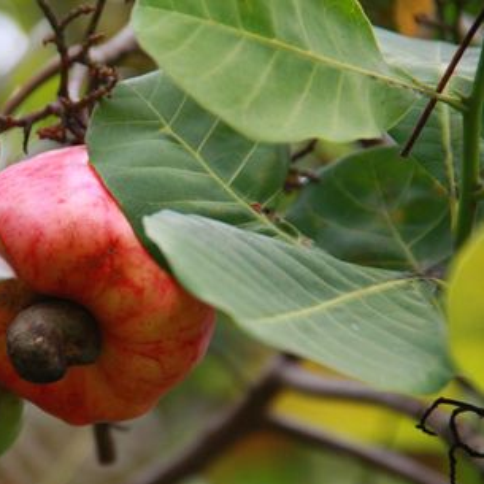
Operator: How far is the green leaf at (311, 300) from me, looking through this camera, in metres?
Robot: Estimated at 0.492 metres.
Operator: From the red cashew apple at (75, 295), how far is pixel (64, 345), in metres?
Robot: Just about 0.016 metres.
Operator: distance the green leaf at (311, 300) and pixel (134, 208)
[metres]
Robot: Roughly 0.060 metres in a straight line.
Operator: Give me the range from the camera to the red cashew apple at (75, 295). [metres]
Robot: 0.535 metres, roughly.
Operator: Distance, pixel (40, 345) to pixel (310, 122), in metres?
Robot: Somewhere around 0.082 metres.
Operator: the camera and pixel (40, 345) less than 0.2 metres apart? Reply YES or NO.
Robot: NO
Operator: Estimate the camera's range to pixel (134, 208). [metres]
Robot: It's 0.532 metres away.
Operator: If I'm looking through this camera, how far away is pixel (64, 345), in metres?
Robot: About 0.525 metres.
